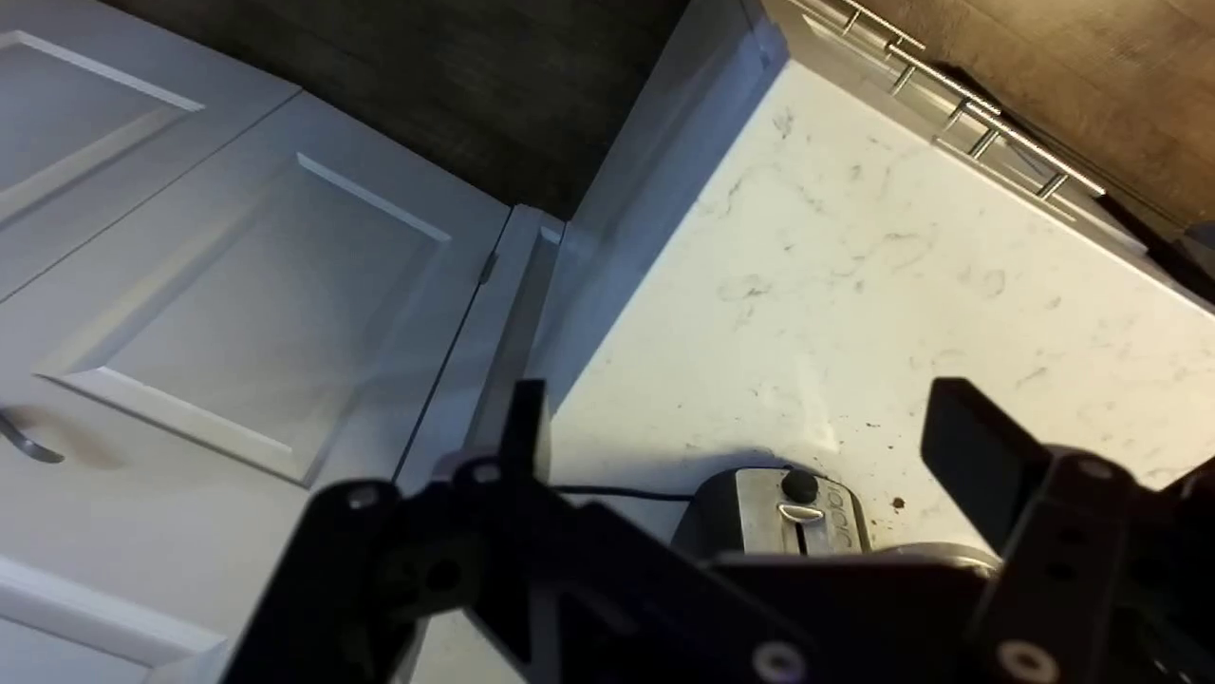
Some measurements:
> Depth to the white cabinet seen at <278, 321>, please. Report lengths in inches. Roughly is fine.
35 inches
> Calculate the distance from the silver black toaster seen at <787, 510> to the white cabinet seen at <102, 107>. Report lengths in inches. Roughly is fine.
41 inches
